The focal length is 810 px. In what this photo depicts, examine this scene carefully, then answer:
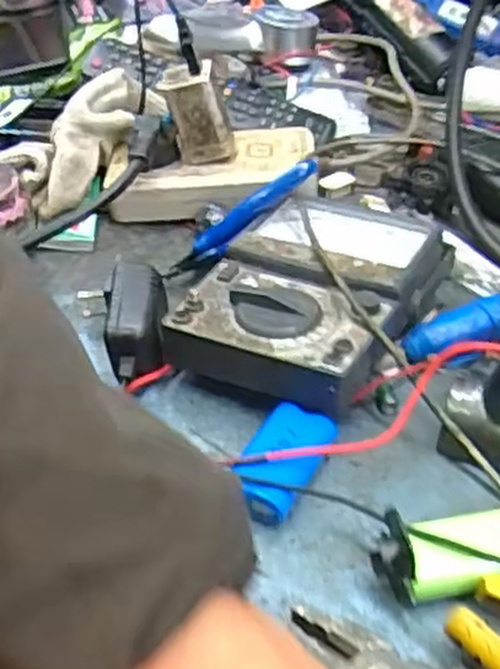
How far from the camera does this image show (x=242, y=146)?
61.8 cm

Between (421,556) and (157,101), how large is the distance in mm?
445

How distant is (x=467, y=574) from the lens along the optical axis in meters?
0.341

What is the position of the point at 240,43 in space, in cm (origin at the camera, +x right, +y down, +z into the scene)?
(-0.6, -25.3, 76.0)

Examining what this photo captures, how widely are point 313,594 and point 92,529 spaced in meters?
0.130

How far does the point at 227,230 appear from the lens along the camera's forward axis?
1.747ft

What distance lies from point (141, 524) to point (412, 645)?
0.141m

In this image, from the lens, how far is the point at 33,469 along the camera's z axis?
10.42 inches

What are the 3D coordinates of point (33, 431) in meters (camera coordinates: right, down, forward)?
(-0.070, 0.032, 0.271)

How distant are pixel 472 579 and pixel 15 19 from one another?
82.6 centimetres

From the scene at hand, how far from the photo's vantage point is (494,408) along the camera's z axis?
0.417 m

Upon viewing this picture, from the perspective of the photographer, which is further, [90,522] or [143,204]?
[143,204]

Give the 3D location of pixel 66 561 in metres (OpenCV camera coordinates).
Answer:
(-0.059, 0.073, 0.259)

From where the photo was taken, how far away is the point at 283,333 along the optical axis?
43.5 cm

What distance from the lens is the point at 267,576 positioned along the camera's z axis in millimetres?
361

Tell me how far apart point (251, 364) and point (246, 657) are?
0.183m

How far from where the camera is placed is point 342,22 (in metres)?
0.833

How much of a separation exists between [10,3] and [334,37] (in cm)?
36.3

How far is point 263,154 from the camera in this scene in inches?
23.84
